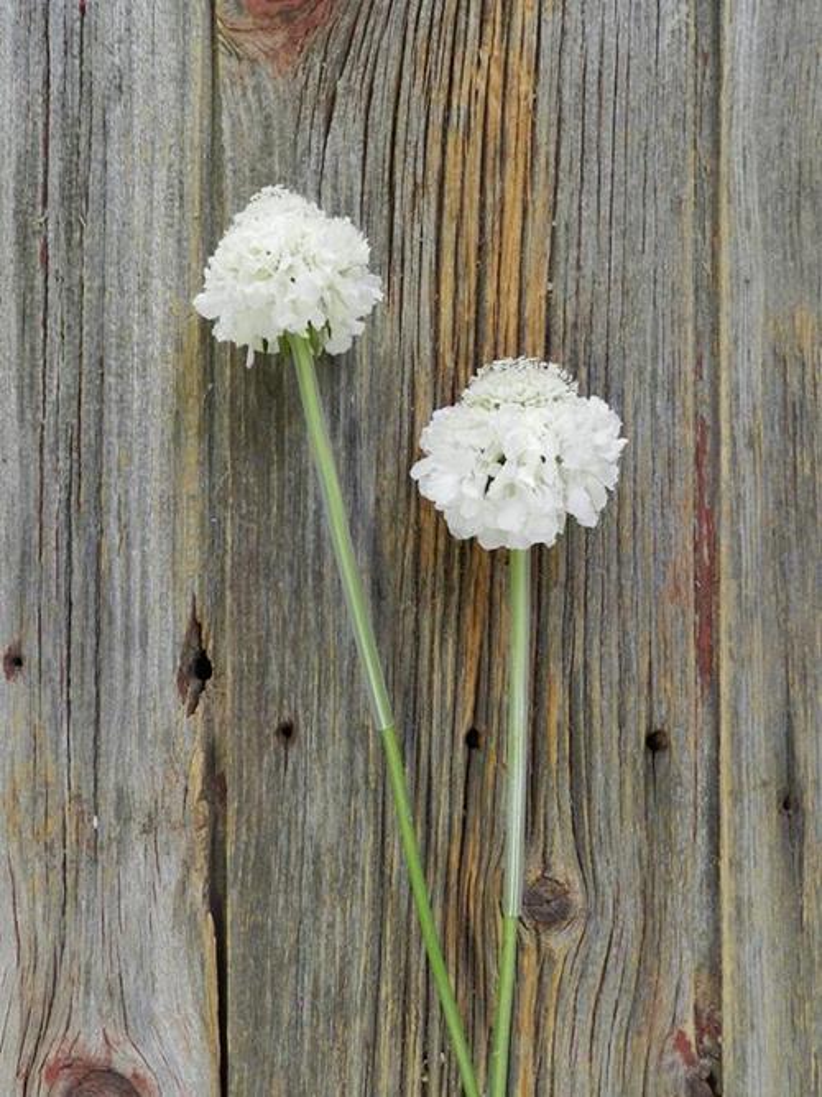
Question: Measure the width of the white scabiosa flower at (520, 456) from the image. Report lengths in centimetres.
Answer: 6.0

